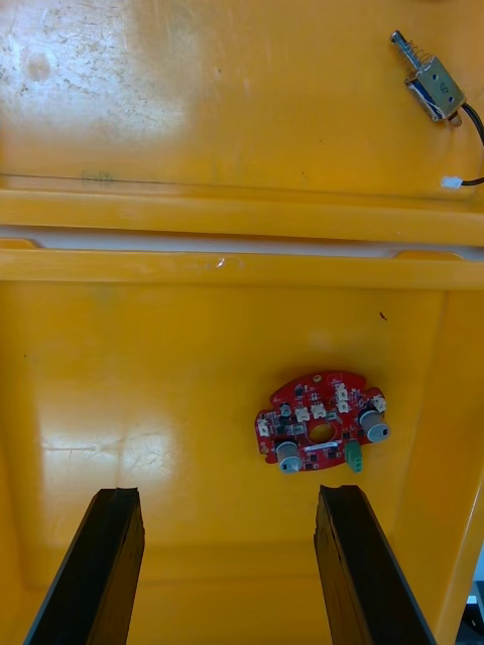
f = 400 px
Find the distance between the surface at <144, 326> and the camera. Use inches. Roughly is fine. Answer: 10 in.
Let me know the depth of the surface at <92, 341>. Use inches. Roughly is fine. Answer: 10 in.
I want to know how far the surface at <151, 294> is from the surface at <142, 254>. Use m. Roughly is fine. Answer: 0.07 m.
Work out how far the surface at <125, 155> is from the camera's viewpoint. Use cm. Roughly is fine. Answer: 22 cm.
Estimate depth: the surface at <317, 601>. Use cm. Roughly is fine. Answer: 32 cm.
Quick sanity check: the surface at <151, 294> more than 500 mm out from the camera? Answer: No.
